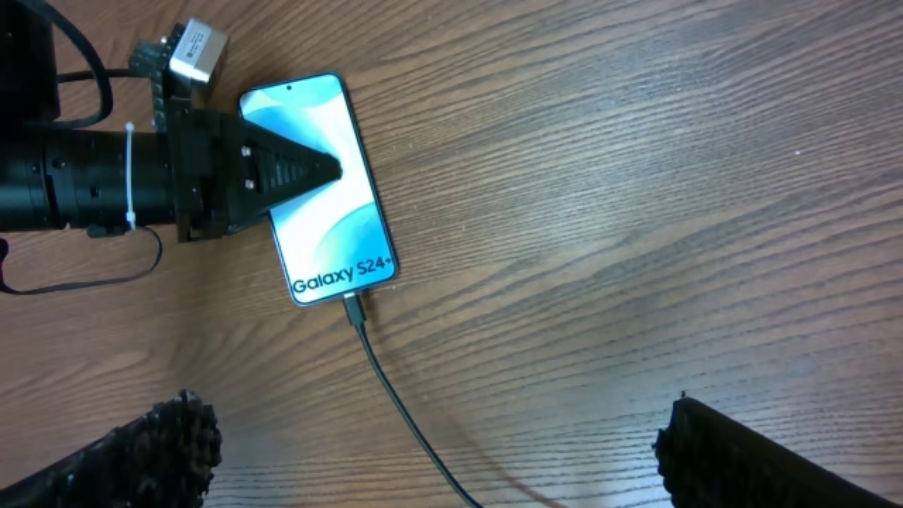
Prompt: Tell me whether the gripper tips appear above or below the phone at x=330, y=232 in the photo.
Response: below

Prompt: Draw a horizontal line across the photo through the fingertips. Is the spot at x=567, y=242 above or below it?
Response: above

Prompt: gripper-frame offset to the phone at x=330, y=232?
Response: left: 84 mm; down: 51 mm; forward: 230 mm

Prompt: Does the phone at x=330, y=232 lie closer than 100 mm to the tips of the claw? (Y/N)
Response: N

